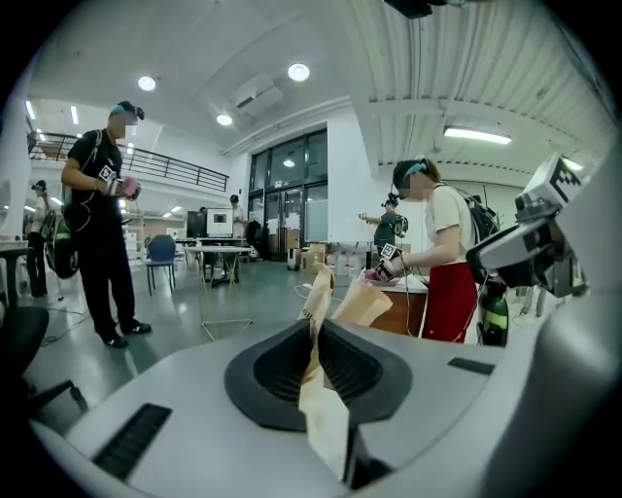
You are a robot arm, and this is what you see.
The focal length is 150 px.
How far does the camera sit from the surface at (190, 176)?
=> Its depth is about 408.3 centimeters.
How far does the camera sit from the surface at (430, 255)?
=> Its depth is about 51.6 centimeters.
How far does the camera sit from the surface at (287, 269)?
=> Its depth is about 351.8 centimeters.
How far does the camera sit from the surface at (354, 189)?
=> Its depth is about 339.7 centimeters.
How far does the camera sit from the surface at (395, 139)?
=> Its depth is about 208.4 centimeters.
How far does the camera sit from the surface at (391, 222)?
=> Its depth is about 248.9 centimeters.
